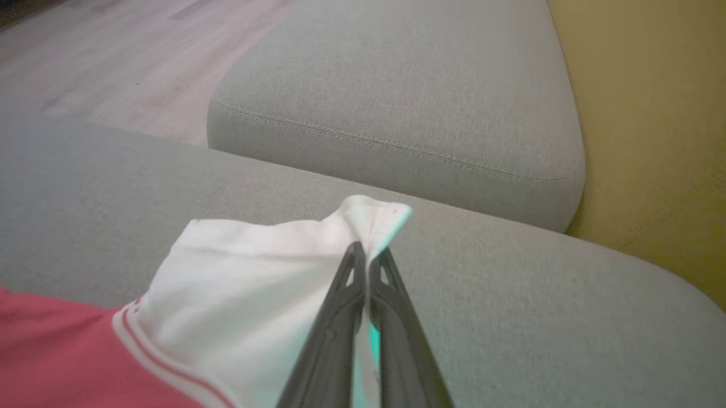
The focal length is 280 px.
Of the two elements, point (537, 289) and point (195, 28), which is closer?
point (537, 289)

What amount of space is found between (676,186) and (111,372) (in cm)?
46.8

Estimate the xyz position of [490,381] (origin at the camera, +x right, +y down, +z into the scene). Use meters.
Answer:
(0.078, 0.095, 0.168)

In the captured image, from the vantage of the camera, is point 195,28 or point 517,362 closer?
point 517,362

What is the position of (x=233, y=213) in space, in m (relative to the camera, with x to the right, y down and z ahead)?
(-0.112, -0.011, 0.240)

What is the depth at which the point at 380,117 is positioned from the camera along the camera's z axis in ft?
1.197

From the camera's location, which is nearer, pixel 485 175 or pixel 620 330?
pixel 620 330

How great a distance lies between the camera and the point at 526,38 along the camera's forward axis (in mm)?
503

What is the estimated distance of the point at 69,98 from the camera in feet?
3.314

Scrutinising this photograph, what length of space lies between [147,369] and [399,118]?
35.1cm

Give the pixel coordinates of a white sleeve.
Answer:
(249, 283)

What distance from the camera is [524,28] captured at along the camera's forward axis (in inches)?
20.86

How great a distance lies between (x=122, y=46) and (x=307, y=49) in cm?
142.5

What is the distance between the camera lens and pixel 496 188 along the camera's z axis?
1.126 feet

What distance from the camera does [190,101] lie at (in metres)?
0.999

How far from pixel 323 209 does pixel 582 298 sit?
0.724ft

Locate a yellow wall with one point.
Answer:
(652, 142)

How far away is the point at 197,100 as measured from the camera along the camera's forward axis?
0.999 m

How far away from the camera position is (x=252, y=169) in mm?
286
